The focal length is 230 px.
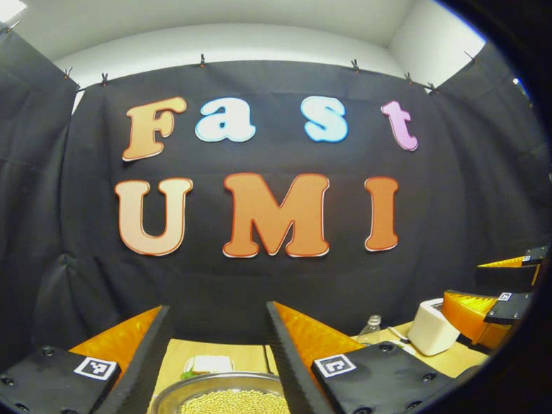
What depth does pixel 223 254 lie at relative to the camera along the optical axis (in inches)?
26.05

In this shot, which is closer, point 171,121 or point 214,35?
point 171,121

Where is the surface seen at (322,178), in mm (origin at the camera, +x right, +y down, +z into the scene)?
(156, -103, 719)

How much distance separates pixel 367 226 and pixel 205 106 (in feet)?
2.46

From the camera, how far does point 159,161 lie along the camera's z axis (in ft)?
2.21

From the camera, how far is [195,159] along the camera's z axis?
68.7 cm

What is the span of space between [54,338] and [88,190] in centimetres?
68.2

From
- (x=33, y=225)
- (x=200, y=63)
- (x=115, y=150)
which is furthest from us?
(x=200, y=63)

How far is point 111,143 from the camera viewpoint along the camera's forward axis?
2.173 ft

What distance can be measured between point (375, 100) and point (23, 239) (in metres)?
1.47

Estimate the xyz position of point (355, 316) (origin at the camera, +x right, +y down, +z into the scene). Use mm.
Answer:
(318, 434, 689)

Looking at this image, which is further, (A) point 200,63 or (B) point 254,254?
(A) point 200,63

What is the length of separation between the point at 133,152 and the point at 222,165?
1.131ft

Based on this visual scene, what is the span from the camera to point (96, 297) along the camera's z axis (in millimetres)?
572

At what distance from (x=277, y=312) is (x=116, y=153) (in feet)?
2.79

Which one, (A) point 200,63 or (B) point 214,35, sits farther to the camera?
(B) point 214,35

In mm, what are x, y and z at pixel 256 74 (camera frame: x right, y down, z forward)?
(-40, -618, 782)

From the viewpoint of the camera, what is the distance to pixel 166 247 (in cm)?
64.3

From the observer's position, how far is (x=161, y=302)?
630 millimetres

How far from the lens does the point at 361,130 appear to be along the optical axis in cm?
77.8

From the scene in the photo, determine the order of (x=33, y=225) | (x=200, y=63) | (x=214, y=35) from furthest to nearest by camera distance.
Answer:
(x=214, y=35)
(x=200, y=63)
(x=33, y=225)

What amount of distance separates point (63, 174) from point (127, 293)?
59.3 centimetres

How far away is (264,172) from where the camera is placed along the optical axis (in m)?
0.70
